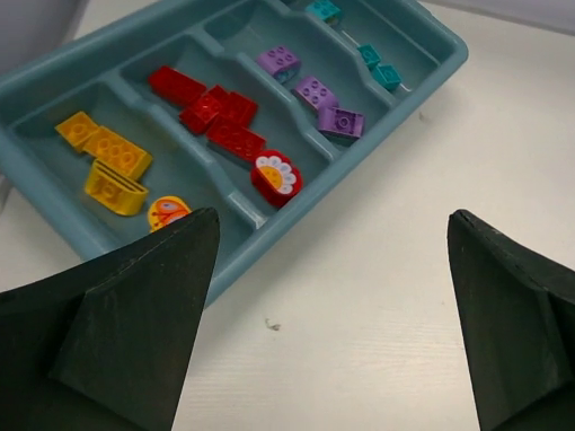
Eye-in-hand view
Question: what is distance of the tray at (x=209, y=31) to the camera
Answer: About 566 millimetres from the camera.

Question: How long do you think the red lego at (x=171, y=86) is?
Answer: close to 65 millimetres

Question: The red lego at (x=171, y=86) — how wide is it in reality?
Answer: Something like 38 millimetres.

